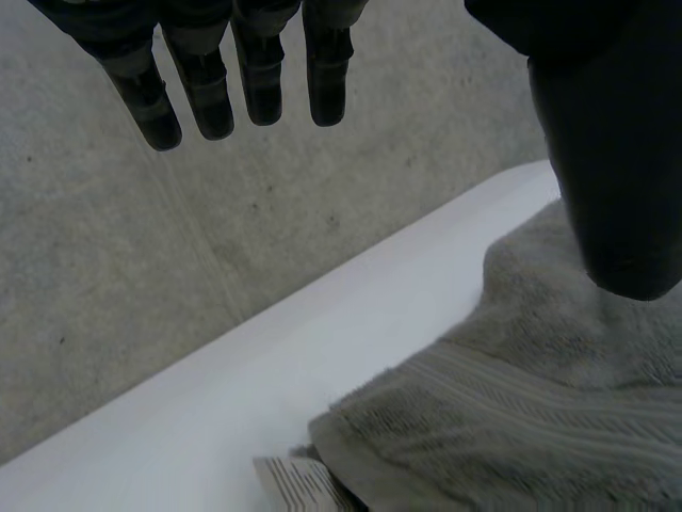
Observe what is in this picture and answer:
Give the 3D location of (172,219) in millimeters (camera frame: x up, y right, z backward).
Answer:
(57, -239, -588)

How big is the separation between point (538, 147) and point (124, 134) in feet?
2.851

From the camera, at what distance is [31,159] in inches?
20.02

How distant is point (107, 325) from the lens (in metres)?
0.547

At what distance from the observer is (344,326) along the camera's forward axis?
1.430ft

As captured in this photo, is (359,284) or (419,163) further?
(419,163)

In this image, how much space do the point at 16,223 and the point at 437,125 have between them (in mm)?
703

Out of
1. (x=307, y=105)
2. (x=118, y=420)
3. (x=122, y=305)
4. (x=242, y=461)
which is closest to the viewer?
(x=242, y=461)

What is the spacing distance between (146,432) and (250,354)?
129mm

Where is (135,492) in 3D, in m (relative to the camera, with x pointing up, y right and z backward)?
(-0.171, -0.151, -0.304)

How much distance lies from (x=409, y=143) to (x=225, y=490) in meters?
0.676

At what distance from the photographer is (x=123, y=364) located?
21.86 inches

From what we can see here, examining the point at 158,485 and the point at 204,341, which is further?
the point at 204,341

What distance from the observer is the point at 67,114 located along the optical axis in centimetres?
52.7

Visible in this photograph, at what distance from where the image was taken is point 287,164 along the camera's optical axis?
67.2 cm

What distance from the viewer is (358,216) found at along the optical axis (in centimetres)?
73.7

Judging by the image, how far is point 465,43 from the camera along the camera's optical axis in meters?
0.866

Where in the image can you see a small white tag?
(296,483)
